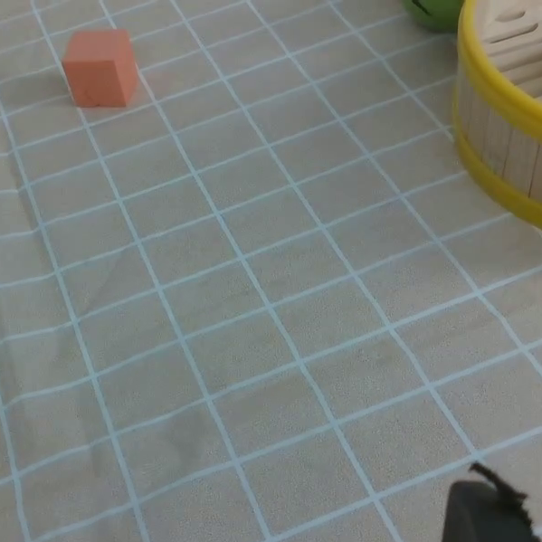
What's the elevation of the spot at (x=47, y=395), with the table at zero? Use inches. around 0.0 in
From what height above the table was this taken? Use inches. around 12.5 in
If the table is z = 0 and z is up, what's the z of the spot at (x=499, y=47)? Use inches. around 1.3 in
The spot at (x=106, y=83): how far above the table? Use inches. around 0.8 in
